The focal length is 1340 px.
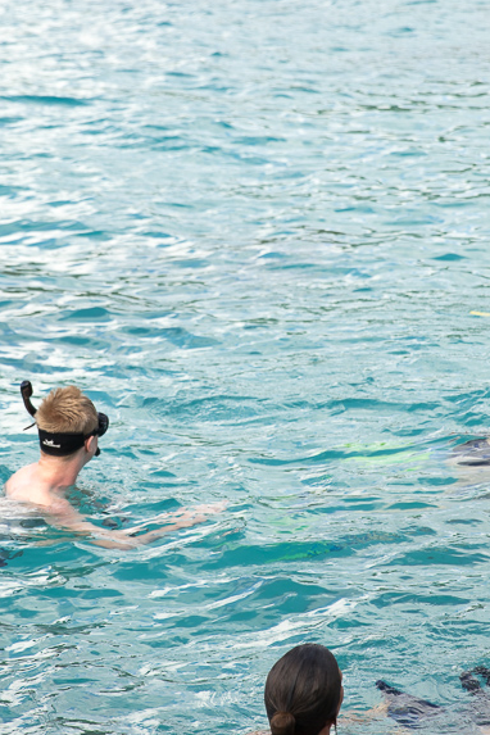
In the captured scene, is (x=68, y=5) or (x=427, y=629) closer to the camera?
(x=427, y=629)

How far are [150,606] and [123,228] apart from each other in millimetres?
6339

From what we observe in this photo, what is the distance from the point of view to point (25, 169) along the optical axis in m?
14.5

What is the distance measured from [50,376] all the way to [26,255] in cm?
268

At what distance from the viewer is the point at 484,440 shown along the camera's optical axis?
8419mm

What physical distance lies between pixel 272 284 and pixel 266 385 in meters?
1.94

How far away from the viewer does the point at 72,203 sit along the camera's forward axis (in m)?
13.5

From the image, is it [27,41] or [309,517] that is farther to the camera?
[27,41]

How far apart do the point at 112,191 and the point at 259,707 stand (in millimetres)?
8664

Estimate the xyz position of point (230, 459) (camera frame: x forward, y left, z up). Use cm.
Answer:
(844, 9, -57)

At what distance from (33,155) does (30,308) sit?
15.4 ft

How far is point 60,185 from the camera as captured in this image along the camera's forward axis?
14.1m

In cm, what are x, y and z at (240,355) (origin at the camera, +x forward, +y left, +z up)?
(985, 3, 9)

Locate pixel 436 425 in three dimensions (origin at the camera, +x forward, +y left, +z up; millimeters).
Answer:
(8814, -1235, -366)

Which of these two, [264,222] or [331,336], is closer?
[331,336]

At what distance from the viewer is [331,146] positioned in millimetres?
14898

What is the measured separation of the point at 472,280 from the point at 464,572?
4400mm

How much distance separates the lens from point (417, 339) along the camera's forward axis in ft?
32.9

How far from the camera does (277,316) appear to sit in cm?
1051

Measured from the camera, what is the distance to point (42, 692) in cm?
612

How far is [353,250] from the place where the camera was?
39.0 feet

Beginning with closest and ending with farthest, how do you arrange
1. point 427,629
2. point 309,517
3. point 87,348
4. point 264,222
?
1. point 427,629
2. point 309,517
3. point 87,348
4. point 264,222

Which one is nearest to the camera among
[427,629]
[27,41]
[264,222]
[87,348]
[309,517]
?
[427,629]
